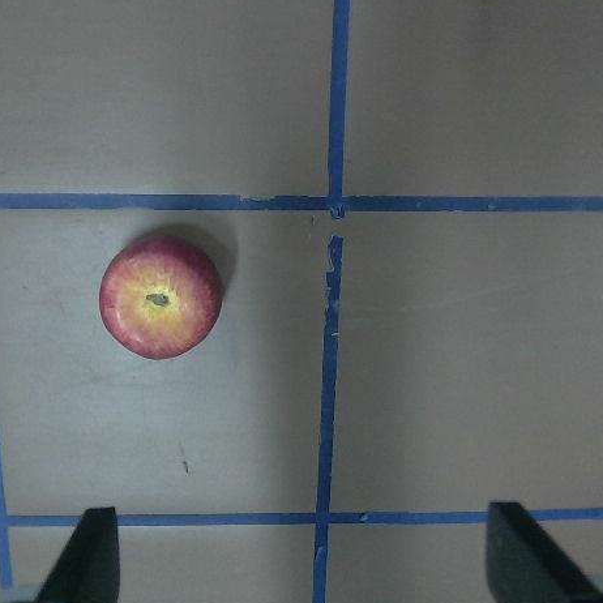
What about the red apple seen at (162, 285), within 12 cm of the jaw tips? No.
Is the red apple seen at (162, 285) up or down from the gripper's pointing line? Up.
